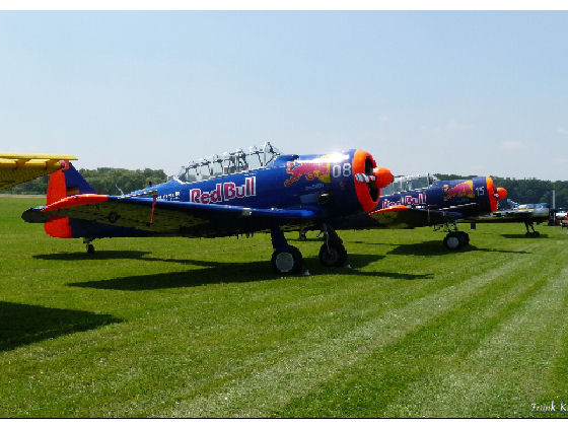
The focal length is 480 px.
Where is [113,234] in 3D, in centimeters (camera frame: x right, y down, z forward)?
(-483, 62, 1358)

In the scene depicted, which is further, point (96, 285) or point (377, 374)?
point (96, 285)

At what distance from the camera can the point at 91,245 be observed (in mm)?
15730

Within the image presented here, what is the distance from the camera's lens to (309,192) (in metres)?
12.1

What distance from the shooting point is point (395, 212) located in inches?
681

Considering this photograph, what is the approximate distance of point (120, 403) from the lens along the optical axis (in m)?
3.88

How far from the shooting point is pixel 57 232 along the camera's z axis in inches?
559

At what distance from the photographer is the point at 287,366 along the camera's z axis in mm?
4768

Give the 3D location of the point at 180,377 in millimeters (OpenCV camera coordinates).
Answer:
(-959, 1520, 4445)

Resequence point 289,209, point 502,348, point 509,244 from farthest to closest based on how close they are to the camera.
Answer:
point 509,244 > point 289,209 > point 502,348

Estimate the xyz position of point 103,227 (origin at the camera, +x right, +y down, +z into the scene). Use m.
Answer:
(-5.13, 0.42, 13.68)

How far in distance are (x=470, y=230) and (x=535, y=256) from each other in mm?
15732

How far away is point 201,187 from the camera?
12.9m

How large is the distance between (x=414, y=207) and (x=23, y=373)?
17.0m

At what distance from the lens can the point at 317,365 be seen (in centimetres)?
481

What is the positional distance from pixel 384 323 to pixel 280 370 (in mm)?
2365

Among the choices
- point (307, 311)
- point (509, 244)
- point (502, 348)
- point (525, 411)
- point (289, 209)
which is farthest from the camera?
point (509, 244)

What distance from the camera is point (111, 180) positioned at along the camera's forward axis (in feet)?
157

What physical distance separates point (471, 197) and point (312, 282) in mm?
11302

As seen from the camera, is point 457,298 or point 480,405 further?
point 457,298

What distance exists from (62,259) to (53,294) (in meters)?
6.06

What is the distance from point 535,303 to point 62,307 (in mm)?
7568

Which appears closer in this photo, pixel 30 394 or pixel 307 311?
pixel 30 394
